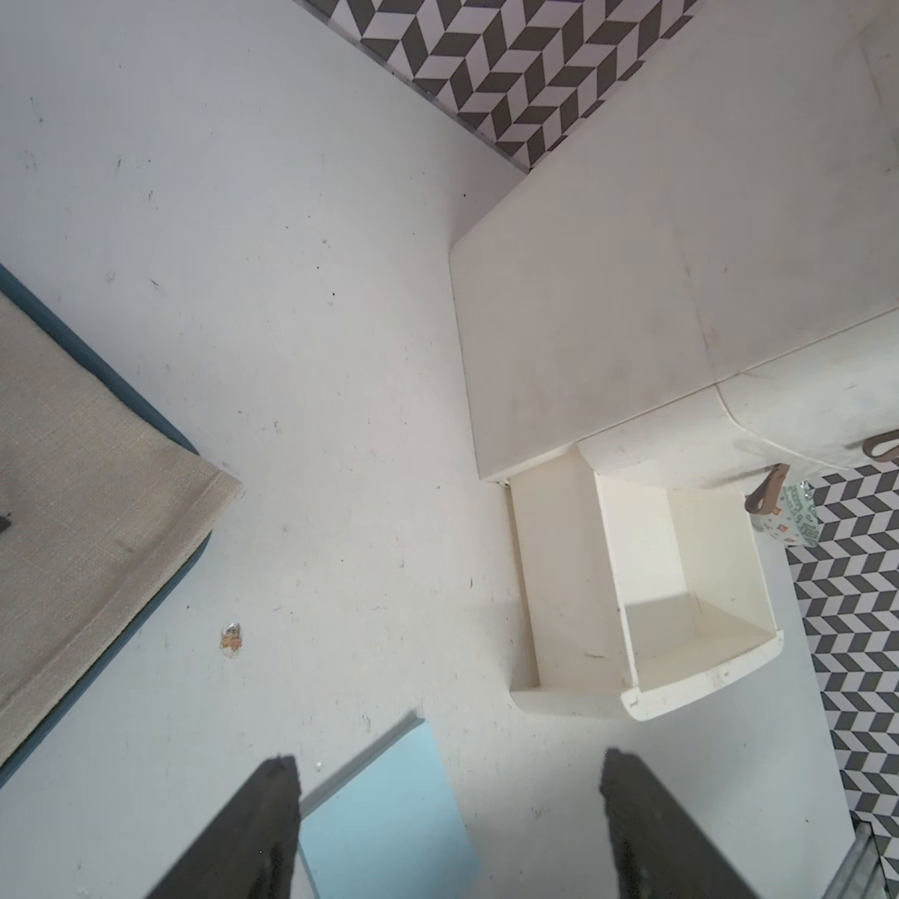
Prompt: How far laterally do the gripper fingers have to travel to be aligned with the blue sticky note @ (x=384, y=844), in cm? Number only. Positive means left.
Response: 2.3

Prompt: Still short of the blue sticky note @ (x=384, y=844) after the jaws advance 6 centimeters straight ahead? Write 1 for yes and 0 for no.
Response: 1

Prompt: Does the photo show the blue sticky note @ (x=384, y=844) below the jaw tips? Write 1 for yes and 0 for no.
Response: 1

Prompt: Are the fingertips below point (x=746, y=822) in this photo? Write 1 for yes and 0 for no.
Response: 0

